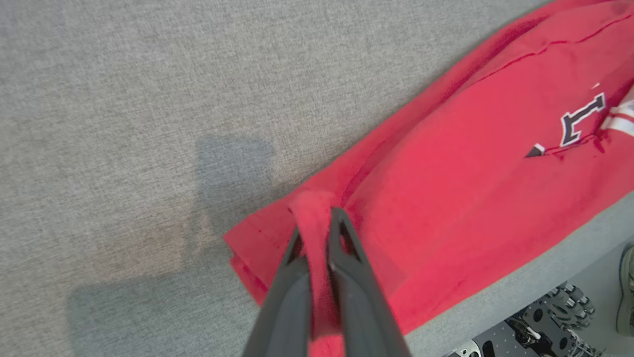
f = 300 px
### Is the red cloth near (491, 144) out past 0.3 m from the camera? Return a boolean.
False

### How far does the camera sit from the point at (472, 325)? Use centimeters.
22.7

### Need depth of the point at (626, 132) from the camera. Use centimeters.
21.5

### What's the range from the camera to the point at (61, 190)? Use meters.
0.134

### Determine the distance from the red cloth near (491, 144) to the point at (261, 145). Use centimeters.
12.4

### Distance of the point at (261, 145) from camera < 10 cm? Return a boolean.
False

